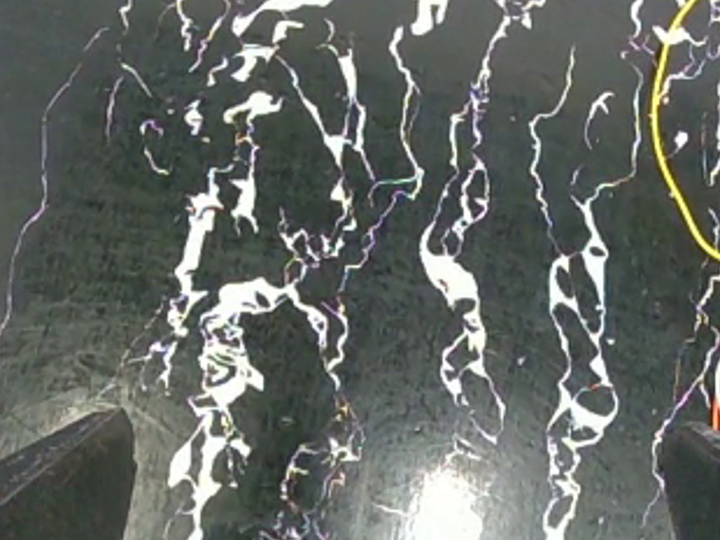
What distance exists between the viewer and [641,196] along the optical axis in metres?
0.382

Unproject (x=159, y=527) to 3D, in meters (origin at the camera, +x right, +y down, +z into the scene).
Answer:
(-0.073, 0.095, 0.333)

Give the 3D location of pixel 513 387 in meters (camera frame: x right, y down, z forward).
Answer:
(0.062, 0.047, 0.359)

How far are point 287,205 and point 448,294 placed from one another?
0.239ft

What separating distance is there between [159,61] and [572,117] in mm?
171

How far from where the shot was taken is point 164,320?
349mm

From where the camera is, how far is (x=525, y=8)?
394 mm

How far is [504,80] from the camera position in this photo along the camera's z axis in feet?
1.266

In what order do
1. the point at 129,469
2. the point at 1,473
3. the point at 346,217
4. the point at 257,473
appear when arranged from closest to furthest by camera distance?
the point at 1,473 → the point at 129,469 → the point at 257,473 → the point at 346,217

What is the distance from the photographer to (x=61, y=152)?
35.8 centimetres

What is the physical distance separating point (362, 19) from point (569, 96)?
3.67 inches

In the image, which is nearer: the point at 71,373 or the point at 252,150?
the point at 71,373

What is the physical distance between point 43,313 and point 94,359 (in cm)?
2.6

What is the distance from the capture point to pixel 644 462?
0.358 m

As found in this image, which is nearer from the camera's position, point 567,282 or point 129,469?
point 129,469

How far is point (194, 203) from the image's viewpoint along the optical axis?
359 millimetres

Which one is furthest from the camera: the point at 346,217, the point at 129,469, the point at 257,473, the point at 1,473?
the point at 346,217

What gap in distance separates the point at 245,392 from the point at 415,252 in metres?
0.087

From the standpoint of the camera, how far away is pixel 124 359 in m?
0.344

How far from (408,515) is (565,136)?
0.559 ft

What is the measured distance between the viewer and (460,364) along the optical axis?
35.8 cm

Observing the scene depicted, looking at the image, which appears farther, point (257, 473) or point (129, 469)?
point (257, 473)

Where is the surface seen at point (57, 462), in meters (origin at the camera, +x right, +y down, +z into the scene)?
(-0.038, 0.025, 0.116)
